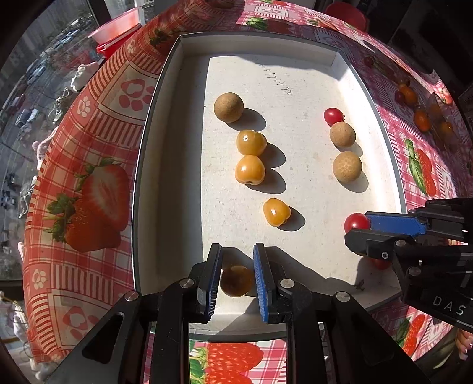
Carrying the small orange fruit near (276, 211) to the white tray near (189, 201) means a horizontal move to the left in the frame.
Toward the small orange fruit near (276, 211), the brown round fruit near (229, 107) needs a camera-frame move of 3.3 centimetres right, 8.0 centimetres down and 0.9 centimetres back.
Looking at the image, the white tray near (189, 201) is positioned relative to the brown round fruit near (229, 107) in this vertical direction: down.
